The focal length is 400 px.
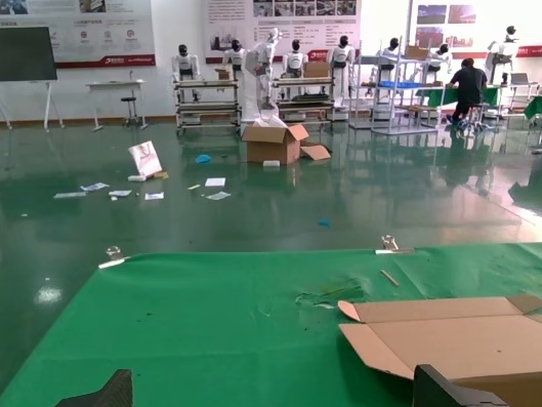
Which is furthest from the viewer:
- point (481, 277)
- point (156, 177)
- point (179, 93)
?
point (179, 93)

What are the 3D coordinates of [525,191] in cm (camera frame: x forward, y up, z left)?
(352.0, 10.7, -220.0)

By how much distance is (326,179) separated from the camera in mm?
3804

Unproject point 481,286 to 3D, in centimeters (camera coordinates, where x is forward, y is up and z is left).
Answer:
(71.0, -14.6, -36.8)

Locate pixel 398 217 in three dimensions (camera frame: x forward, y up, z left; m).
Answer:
(2.974, -0.105, -0.929)

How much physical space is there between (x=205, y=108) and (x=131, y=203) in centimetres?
276.6

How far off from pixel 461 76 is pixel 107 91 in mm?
5033

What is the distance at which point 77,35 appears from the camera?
555.6 cm

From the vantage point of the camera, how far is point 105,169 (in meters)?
4.177

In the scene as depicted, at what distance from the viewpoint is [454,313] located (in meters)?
0.598

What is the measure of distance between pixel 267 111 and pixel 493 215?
8.454ft

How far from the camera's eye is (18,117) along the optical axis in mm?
5959

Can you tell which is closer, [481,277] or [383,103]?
[481,277]

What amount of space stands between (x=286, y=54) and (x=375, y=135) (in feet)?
5.461

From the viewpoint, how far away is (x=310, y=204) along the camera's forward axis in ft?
10.549

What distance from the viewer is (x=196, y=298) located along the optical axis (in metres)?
0.666

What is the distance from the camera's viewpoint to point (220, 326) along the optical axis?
59.5 centimetres

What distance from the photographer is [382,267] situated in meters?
0.780

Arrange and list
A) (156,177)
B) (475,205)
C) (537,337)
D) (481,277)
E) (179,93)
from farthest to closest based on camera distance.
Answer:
1. (179,93)
2. (156,177)
3. (475,205)
4. (481,277)
5. (537,337)

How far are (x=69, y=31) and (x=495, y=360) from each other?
6.456 metres

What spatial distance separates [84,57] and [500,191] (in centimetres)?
554.5

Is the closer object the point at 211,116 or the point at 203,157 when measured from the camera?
the point at 203,157

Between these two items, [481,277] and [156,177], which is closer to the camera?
[481,277]
